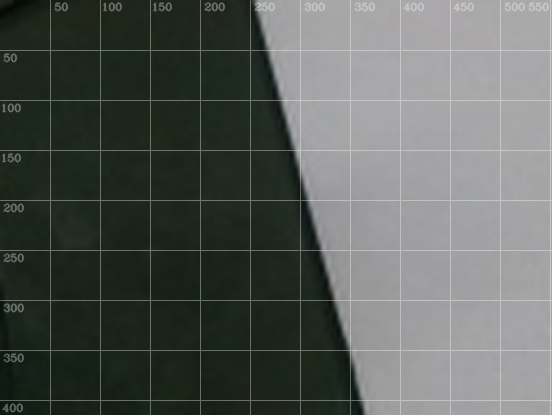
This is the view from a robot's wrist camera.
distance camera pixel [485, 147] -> Roughly 213 mm.
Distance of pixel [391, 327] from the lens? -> Approximately 187 mm.
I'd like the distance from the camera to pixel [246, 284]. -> Approximately 174 mm.
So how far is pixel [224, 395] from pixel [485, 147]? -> Straight line: 89 mm.
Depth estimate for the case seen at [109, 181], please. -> 179 mm or so.
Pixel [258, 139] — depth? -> 190 mm, roughly.
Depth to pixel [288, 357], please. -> It's about 169 mm away.
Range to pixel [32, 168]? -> Roughly 177 mm from the viewpoint.
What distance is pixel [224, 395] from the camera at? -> Maybe 164 mm.
